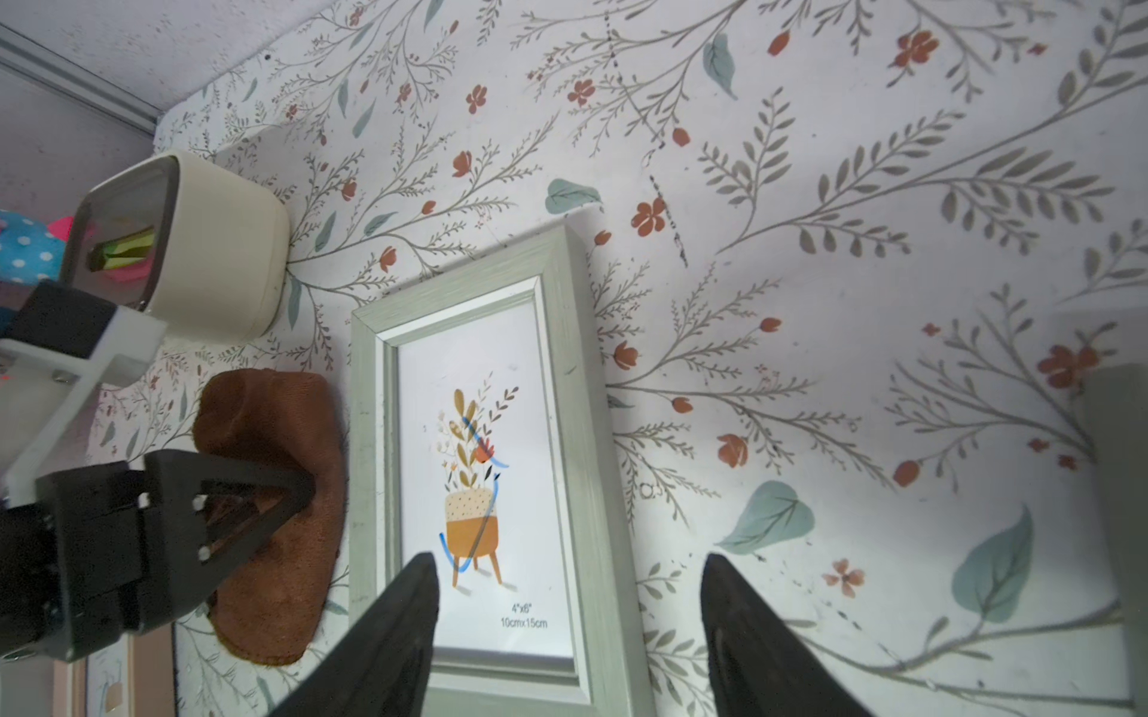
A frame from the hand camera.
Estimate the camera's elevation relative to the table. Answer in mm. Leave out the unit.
170
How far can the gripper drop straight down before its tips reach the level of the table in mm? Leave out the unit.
78
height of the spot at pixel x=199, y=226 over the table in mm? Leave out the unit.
60
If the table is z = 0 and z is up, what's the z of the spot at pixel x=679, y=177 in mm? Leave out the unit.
0
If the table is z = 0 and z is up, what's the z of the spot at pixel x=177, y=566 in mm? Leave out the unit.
82
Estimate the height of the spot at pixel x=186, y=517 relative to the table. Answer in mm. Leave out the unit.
80
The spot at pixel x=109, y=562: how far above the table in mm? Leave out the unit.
98
